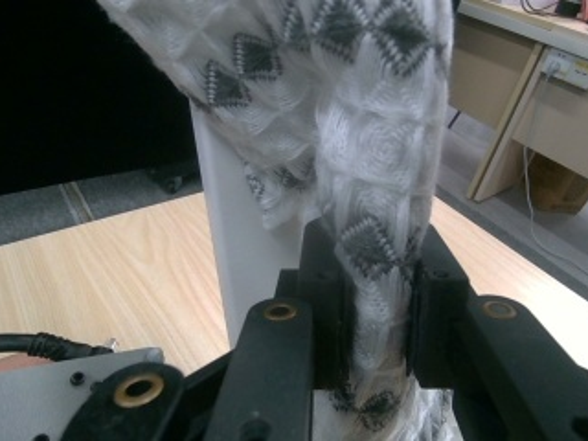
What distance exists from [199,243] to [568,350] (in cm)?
36.7

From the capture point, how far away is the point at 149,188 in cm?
155.6

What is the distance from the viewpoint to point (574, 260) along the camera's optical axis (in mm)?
1502

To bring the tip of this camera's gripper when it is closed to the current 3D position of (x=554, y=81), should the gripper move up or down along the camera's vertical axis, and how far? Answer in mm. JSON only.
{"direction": "up", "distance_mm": 498}

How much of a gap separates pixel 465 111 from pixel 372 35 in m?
1.789

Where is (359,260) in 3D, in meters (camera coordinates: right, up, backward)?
(0.013, -0.008, -0.076)

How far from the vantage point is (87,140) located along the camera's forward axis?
45.45 inches

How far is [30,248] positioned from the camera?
37.8 cm

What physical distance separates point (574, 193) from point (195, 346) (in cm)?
193.2

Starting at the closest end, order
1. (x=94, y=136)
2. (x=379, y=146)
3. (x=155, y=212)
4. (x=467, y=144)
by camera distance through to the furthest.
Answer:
(x=379, y=146) < (x=155, y=212) < (x=94, y=136) < (x=467, y=144)

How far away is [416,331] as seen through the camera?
7.6 centimetres

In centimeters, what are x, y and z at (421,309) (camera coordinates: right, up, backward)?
(2.4, -1.7, -7.4)

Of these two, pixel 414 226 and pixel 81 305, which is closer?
pixel 414 226

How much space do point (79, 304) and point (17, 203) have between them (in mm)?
1310

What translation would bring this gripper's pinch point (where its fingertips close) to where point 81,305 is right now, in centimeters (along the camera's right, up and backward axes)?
(-18.8, -6.2, -22.4)

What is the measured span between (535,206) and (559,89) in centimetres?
63.2

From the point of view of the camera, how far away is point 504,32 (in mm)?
1409

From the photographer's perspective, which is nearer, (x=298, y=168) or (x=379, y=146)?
(x=379, y=146)

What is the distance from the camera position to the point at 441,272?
0.239 feet

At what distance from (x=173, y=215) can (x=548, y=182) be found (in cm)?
179.1

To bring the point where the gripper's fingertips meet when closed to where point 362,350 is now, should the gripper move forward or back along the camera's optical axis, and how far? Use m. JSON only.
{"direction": "back", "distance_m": 0.032}

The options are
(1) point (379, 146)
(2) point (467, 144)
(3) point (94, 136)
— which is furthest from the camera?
(2) point (467, 144)

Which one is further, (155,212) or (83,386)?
(155,212)

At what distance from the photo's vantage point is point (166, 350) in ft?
1.024

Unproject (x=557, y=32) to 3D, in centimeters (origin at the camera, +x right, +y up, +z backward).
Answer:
(88.2, 63.1, -125.6)

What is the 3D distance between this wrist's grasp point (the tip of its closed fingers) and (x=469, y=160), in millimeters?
2169

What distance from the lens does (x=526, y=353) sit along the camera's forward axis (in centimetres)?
5.6
